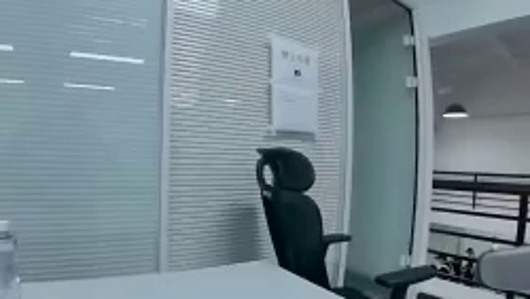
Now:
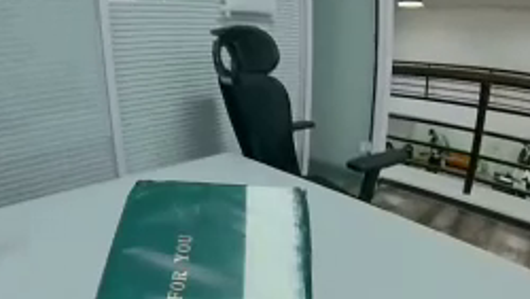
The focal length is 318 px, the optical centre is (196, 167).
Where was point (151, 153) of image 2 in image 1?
[193, 252]
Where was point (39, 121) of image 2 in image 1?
[97, 212]
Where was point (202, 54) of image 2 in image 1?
[248, 163]
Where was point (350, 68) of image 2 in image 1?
[390, 182]
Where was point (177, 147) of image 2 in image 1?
[217, 249]
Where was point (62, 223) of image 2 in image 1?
out of view
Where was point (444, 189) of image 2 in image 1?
out of view
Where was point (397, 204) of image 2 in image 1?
out of view
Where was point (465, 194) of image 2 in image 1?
out of view
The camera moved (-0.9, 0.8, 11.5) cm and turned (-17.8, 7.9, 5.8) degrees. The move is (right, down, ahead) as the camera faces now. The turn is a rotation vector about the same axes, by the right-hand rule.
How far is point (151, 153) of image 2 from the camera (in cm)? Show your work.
Same point in image 1: (193, 252)
Lens distortion: small
With the camera's turn undone = (193, 252) rotated by (17.8, -7.9, -5.8) degrees = (153, 154)
Disparity in x = 153 - 151 = 2 px, too small to triangulate
Depth ~ 123.8 cm
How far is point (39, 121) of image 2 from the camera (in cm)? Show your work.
Same point in image 1: (97, 212)
Lens distortion: too large to triangulate
Depth ~ 97.3 cm
